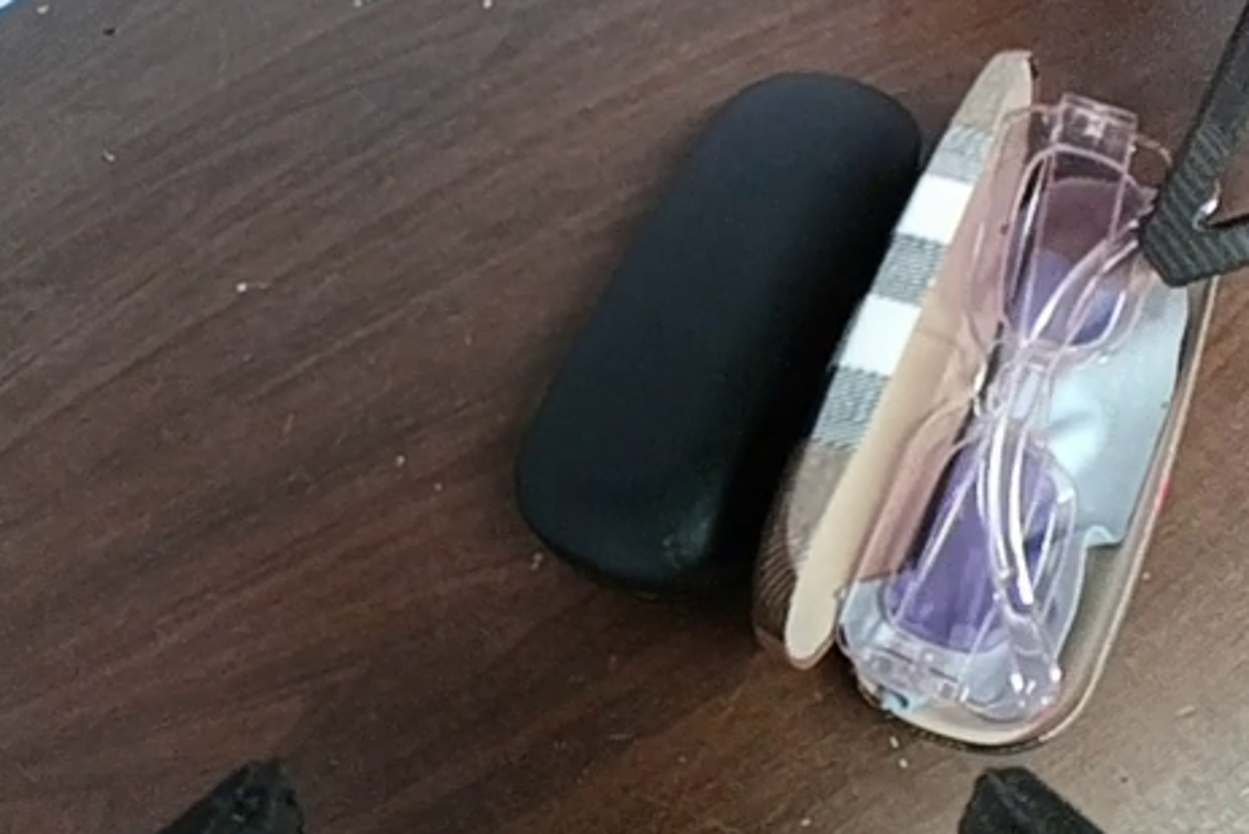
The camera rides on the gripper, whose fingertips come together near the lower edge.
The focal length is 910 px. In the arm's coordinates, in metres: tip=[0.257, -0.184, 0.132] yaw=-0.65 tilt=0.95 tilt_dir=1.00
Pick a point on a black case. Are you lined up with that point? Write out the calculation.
Black case: at (673, 417)
Where the gripper would land if it went straight down: (690, 826)
Error right in the image: about 0.000 m
Error up in the image: about 0.091 m
Image right, in the arm's axes = (cos(yaw), sin(yaw)) = (cos(-0.65), sin(-0.65)) = (0.796, -0.605)
Image up, in the arm's axes = (-sin(yaw), cos(yaw)) = (0.605, 0.796)
Move = error right * image right + error up * image up = 0.000 * (0.796, -0.605) + 0.091 * (0.605, 0.796) = (0.055, 0.072) m
Goal = tip + move = (0.257, -0.184) + (0.055, 0.072) = (0.312, -0.112) m
Length of the move = sqrt(0.055^2 + 0.072^2) = 0.091 m
Lined up (within 0.02 m)? 0.091 >= 0.02, so no
